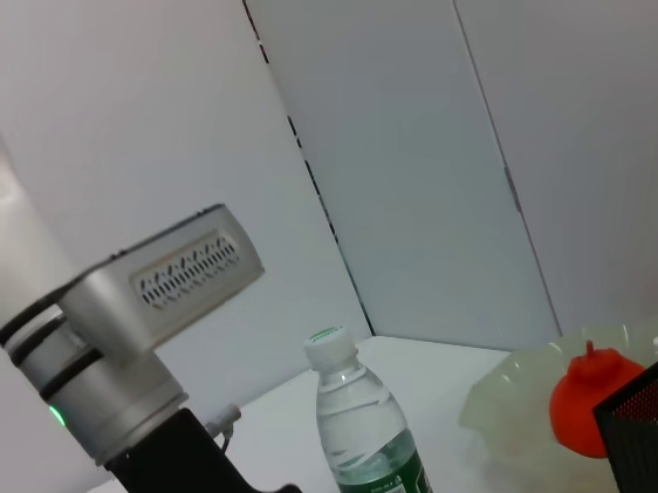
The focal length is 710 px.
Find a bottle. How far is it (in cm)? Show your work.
Pixel: (372, 453)
Opposite edges: (329, 467), (412, 436)
Span in pixels = √((412 − 329)² + (467 − 436)²) = 89 px
Physical span ≈ 6.0 cm
Distance = focal length × physical span / span in pixels = 710 × 6.0 / 89 = 47.9 cm
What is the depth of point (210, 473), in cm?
38.6
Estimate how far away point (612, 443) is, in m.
0.39
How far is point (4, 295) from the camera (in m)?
0.36
